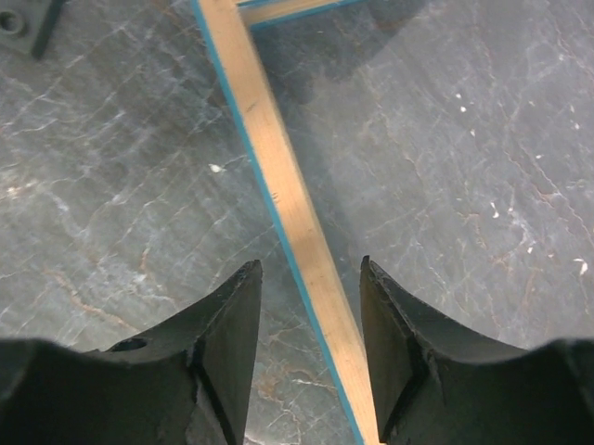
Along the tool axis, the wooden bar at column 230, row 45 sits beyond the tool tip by 3 inches.
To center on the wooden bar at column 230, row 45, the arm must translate left.
